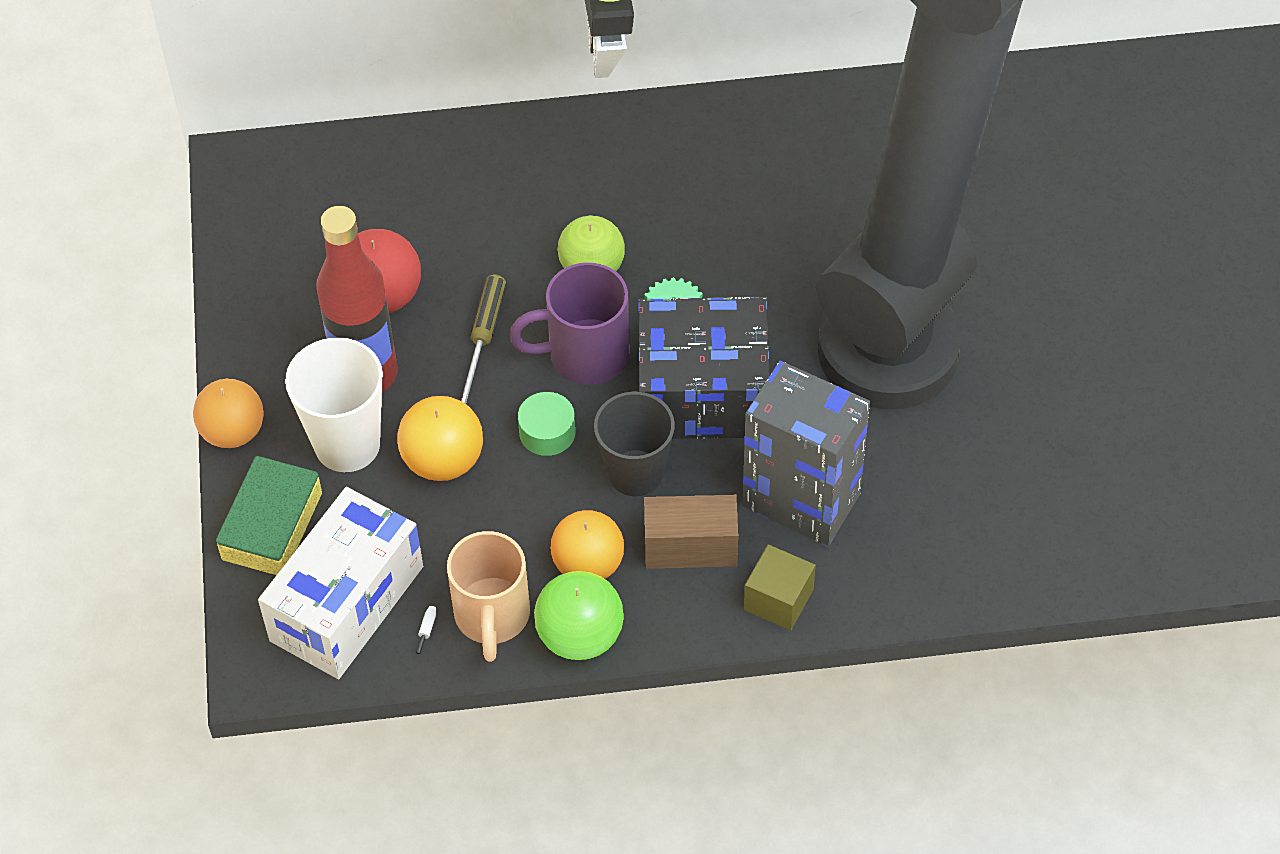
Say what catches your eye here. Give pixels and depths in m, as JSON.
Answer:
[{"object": "bottle", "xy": [354, 292], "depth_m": 2.310}, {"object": "mug", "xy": [582, 324], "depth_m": 2.473}]

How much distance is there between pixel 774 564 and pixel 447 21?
0.670 m

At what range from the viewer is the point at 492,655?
7.330 feet

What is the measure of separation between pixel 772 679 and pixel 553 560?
3.131 feet

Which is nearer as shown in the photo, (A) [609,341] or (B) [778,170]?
(A) [609,341]

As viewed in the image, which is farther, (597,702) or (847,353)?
(597,702)

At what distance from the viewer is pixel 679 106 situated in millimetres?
2622

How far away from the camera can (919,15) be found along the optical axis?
6.625 feet

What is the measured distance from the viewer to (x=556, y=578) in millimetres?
2259

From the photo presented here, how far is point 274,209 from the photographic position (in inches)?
100.74

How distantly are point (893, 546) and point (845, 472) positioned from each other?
0.106 meters

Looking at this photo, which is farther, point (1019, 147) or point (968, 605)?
point (1019, 147)

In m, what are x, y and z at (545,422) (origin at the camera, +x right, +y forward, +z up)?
(-0.086, 2.383, 0.004)

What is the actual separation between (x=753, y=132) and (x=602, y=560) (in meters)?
0.540

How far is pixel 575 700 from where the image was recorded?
3.197m

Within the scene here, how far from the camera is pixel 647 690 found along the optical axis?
3.203 m

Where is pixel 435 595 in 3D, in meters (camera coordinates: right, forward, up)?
(-0.181, 2.319, -0.150)

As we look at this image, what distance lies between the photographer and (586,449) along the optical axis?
240.1 cm
